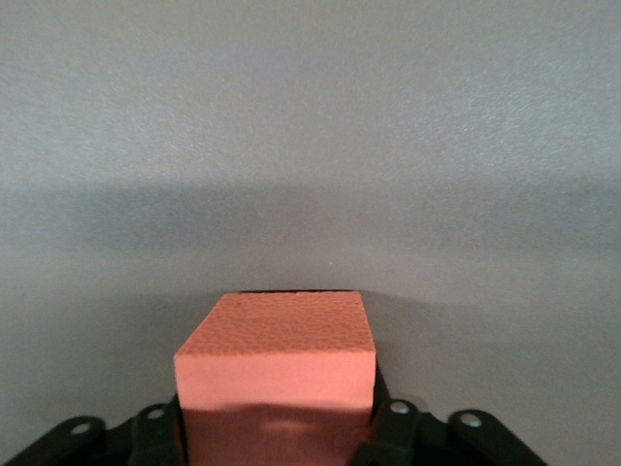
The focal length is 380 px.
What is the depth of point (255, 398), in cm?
11.7
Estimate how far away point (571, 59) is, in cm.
15.2
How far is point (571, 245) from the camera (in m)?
0.163
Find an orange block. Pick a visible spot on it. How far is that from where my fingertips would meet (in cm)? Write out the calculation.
Where the fingertips would meet: at (288, 371), depth ≈ 16.4 cm
Orange block: at (275, 371), depth ≈ 11.5 cm
Forward = object depth − fingertip depth = 11.5 − 16.4 = -4.9 cm
Right of the fingertips ≈ -0.1 cm
Down from the fingertips ≈ -1.8 cm
Straight-line distance = √(forward² + right² + down²) = √((-4.9)² + (-0.1)² + (-1.8)²) = 5.2 cm
